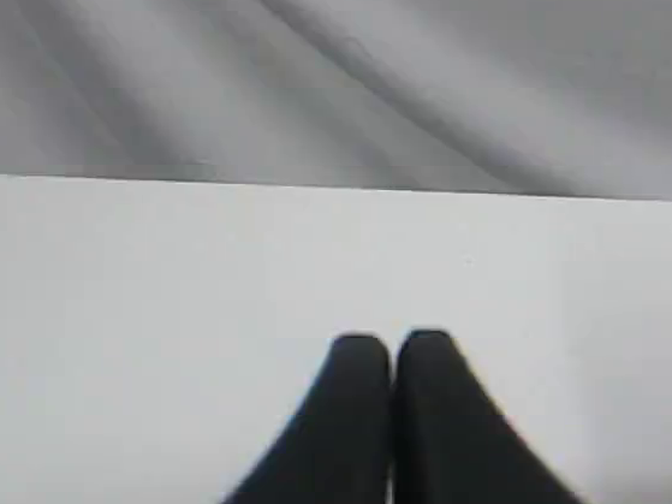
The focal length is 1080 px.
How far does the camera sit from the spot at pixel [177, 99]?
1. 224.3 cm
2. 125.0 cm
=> 2
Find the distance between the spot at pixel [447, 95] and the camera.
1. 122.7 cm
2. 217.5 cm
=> 1
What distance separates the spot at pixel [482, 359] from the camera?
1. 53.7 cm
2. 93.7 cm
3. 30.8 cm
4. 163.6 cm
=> 1
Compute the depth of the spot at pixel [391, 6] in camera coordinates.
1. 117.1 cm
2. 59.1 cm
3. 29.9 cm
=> 1
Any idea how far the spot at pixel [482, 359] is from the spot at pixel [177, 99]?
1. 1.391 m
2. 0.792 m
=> 2
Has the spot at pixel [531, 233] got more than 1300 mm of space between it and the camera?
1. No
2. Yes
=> 1
